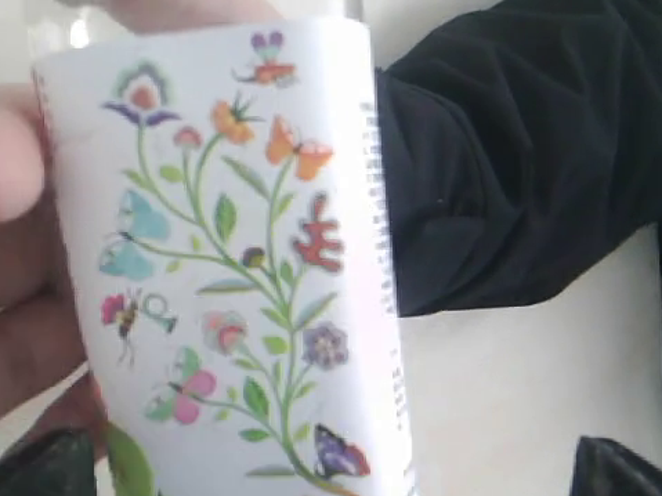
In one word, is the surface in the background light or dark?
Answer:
Light
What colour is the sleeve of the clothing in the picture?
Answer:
Black
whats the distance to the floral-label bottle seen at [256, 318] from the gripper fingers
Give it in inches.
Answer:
1.3 inches
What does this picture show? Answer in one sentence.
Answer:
A hand holds up an object with a white label decorated with colourful flowers, leaves and butterflies, with a dark sleeve beside it and dark gripper tips at the bottom corners.
